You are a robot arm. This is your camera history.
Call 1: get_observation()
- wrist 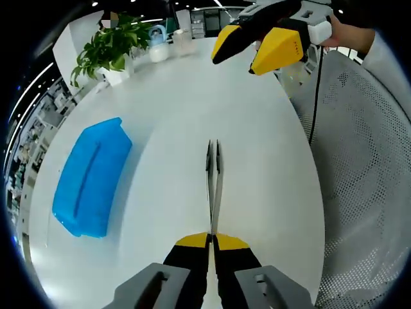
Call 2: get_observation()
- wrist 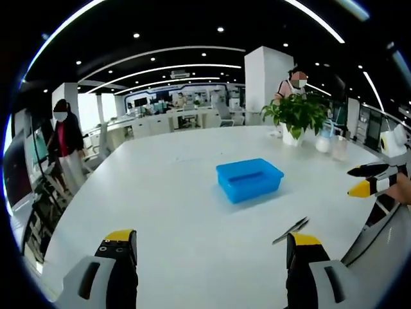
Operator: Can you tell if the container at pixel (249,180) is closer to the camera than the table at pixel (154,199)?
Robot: No
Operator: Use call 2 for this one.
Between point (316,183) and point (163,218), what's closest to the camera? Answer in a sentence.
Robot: Between point (316,183) and point (163,218), the one that comes first in depth is point (163,218).
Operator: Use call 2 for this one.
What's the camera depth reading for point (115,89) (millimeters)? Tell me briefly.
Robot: Along the camera's viewing axis, point (115,89) is 3458 millimeters out.
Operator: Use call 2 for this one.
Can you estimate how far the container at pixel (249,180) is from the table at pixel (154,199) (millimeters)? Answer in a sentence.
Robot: The table at pixel (154,199) and the container at pixel (249,180) sit about 298 millimeters from each other.
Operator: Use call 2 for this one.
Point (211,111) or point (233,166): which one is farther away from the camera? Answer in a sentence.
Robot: Between point (211,111) and point (233,166), the object deeper in the scene is point (211,111).
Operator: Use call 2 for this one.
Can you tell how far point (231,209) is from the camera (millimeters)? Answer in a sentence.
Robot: The estimated depth of point (231,209) from the camera is 321 millimeters.
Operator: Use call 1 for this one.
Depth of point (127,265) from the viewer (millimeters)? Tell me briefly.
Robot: Point (127,265) is at a depth of 106 millimeters.
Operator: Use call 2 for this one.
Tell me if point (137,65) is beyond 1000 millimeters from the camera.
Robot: Yes
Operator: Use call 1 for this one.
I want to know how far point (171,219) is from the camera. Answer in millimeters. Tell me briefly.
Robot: The image puts point (171,219) at a depth of 134 millimeters.
